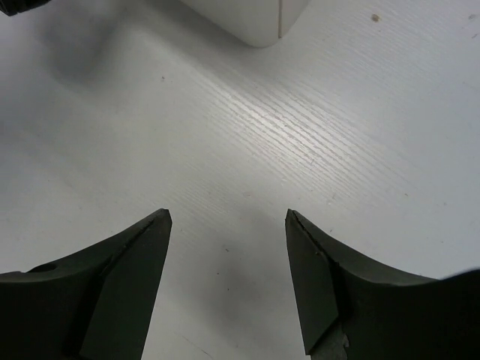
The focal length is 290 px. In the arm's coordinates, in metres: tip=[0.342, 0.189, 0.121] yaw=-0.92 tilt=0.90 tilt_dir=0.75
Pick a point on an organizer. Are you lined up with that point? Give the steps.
Organizer: at (254, 22)
Where the gripper would land if lowered straight down: (248, 204)
Error right in the picture ≈ 0.007 m
Error up in the picture ≈ 0.135 m
Picture right, in the arm's axes = (cos(yaw), sin(yaw)) = (cos(-0.92), sin(-0.92)) = (0.606, -0.796)
Picture up, in the arm's axes = (-sin(yaw), cos(yaw)) = (0.796, 0.606)
Move = error right * picture right + error up * picture up = 0.007 * (0.606, -0.796) + 0.135 * (0.796, 0.606) = (0.112, 0.076) m
Goal = tip + move = (0.342, 0.189) + (0.112, 0.076) = (0.454, 0.265) m
Distance to move = sqrt(0.112^2 + 0.076^2) = 0.135 m
Lined up (within 0.02 m)? 0.135 >= 0.02, so no
